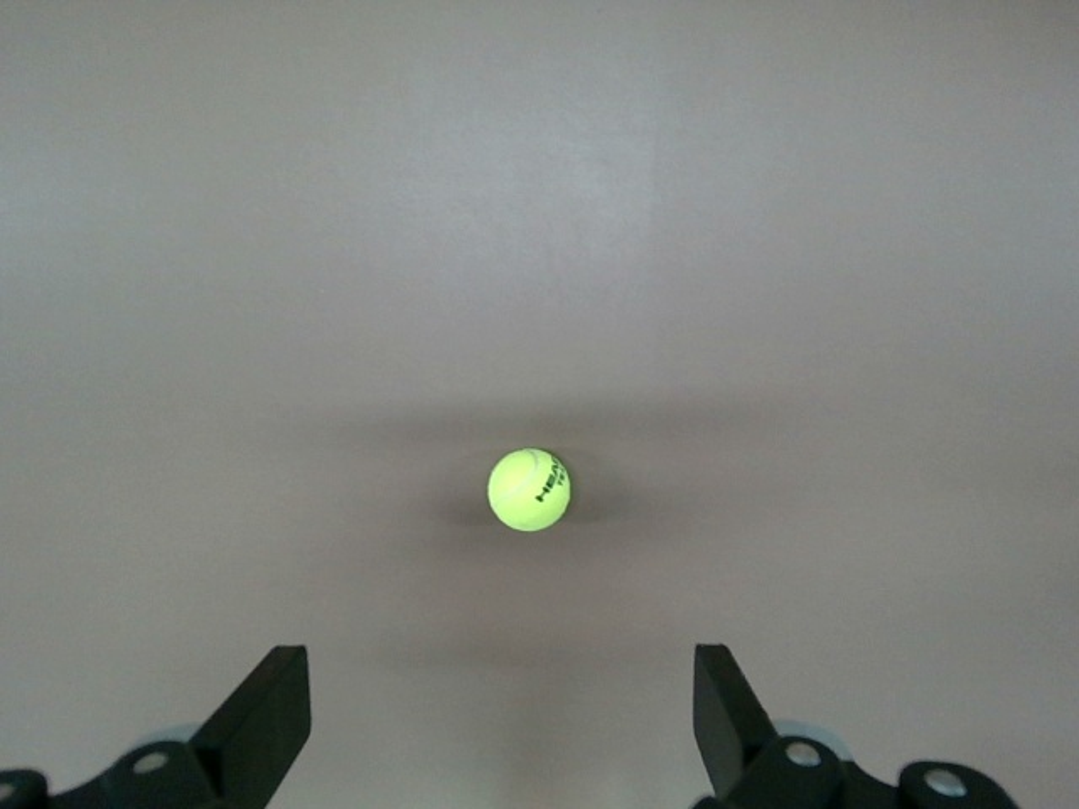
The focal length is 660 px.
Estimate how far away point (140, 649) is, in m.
0.61
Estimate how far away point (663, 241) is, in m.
0.52
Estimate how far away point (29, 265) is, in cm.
53.8
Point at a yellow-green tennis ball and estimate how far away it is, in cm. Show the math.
Position in the image: (528, 489)
Opposite edges: (488, 490), (572, 490)
Size in pixels = 572 - 488 = 84 px
Actual size ≈ 6.4 cm
Depth = focal length · actual size / size in pixels = 660 · 6.4 / 84 = 50.3 cm
